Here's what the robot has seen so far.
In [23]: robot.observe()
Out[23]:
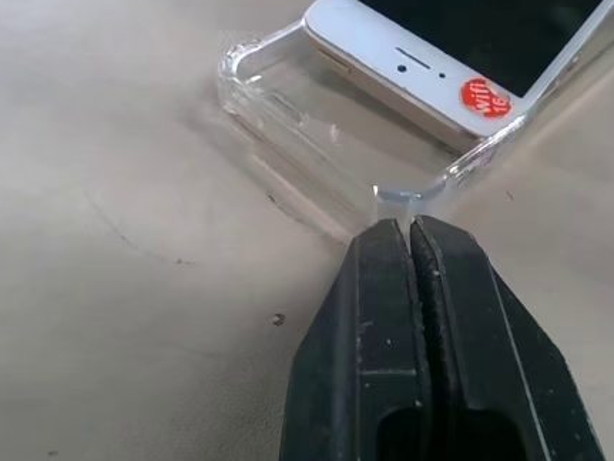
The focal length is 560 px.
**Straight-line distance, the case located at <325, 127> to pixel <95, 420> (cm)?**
Approximately 7.2 centimeters

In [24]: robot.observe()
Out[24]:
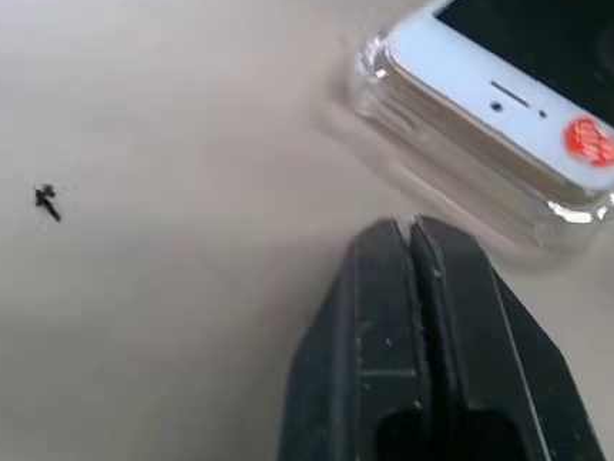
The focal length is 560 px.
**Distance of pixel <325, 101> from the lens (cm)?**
Approximately 12.0 centimeters

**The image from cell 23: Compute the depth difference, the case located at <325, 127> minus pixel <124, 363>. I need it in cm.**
Approximately 2.8 centimeters

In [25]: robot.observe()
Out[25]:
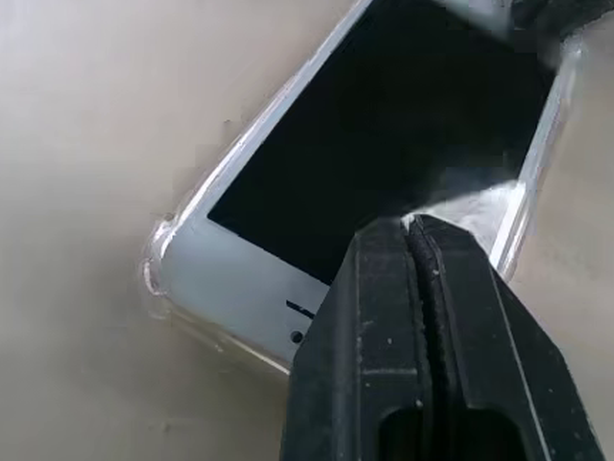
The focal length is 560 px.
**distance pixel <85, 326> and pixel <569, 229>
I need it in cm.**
Approximately 10.0 centimeters

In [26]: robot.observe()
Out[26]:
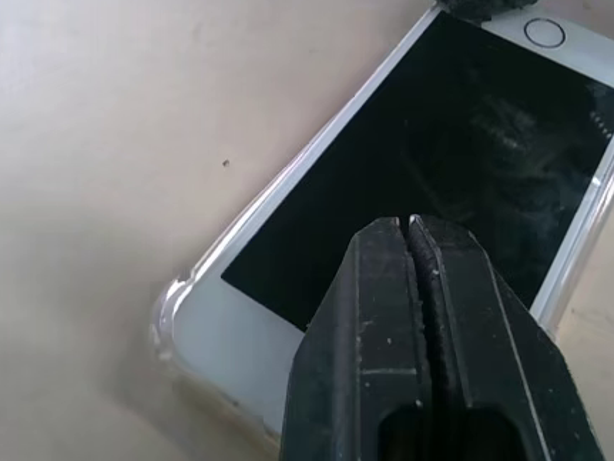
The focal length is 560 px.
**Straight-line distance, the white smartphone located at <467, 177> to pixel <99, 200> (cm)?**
Approximately 7.7 centimeters

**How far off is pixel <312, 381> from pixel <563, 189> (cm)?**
Approximately 8.3 centimeters

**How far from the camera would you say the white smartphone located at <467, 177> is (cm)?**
Approximately 11.8 centimeters

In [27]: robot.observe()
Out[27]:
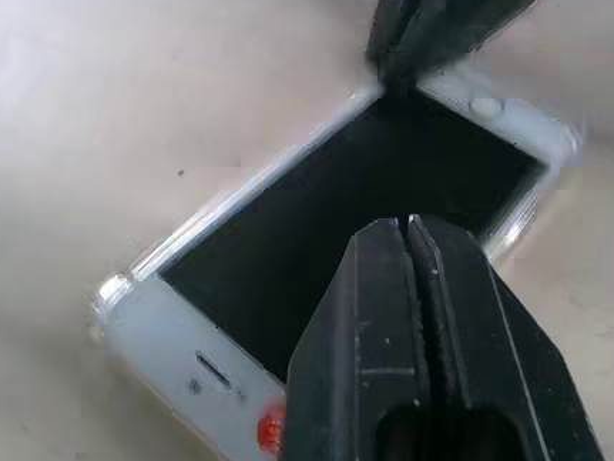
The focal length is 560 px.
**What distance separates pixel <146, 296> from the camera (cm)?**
Approximately 11.7 centimeters

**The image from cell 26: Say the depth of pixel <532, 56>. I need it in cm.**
Approximately 13.7 centimeters

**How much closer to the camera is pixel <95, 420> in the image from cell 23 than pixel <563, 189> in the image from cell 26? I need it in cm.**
2.7 centimeters

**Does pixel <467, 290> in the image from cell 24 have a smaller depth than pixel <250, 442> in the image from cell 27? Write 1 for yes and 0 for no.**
1

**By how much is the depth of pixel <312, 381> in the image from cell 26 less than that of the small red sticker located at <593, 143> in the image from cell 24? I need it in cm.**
3.9 centimeters

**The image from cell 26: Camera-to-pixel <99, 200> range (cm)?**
Approximately 11.9 centimeters

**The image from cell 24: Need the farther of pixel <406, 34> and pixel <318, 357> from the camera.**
Pixel <406, 34>

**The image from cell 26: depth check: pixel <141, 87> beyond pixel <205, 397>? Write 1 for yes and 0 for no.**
1

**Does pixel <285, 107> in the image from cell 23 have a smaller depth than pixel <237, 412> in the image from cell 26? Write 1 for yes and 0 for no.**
0

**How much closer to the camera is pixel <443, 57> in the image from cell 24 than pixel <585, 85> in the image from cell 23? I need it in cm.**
2.3 centimeters

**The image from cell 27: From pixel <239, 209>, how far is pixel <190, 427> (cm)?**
Approximately 4.9 centimeters

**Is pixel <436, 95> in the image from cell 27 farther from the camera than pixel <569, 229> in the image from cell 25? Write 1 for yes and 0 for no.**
1

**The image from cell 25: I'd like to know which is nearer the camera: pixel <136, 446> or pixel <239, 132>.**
Pixel <136, 446>

